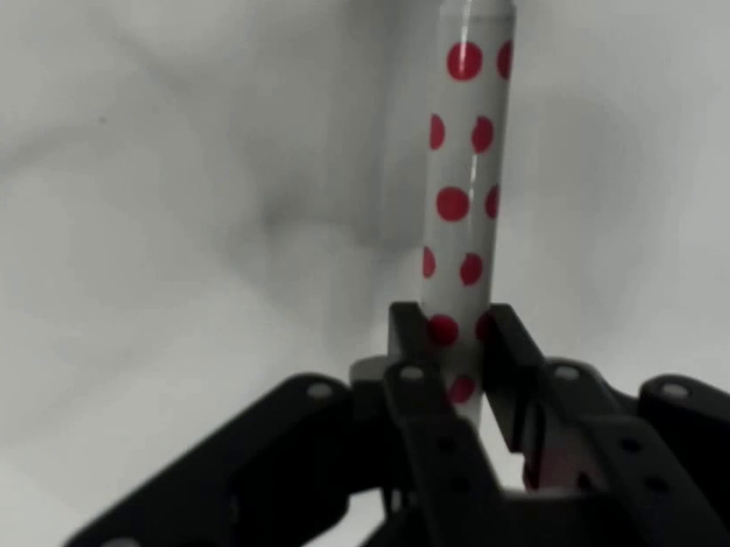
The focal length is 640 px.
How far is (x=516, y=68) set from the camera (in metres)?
0.208

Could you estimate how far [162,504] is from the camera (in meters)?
0.090

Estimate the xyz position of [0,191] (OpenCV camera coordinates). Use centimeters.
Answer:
(-12.2, -2.7, 21.0)

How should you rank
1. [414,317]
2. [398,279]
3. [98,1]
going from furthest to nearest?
[398,279]
[98,1]
[414,317]

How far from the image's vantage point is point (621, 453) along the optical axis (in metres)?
0.097

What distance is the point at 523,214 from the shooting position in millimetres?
228

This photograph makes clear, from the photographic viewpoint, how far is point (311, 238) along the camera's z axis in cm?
22.5

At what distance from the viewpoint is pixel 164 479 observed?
0.311 ft

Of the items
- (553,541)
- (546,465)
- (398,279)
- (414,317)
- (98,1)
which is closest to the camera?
(553,541)

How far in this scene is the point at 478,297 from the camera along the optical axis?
0.514ft

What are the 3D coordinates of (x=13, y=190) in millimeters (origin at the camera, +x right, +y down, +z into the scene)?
(-118, -28, 210)

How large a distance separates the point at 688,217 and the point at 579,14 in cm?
8.2

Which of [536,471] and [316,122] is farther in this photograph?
[316,122]

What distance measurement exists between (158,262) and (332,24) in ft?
0.327

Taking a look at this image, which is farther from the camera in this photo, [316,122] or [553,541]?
[316,122]

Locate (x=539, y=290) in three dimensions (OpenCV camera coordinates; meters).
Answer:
(0.064, 0.006, 0.240)

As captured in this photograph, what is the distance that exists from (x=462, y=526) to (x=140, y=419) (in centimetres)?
19.7

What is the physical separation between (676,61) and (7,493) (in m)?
0.295

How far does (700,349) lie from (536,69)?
0.129m

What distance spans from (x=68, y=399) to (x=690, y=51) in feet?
0.818

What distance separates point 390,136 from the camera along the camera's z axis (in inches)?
8.41

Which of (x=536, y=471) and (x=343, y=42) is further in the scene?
(x=343, y=42)

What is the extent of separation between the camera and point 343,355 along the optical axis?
24.4cm
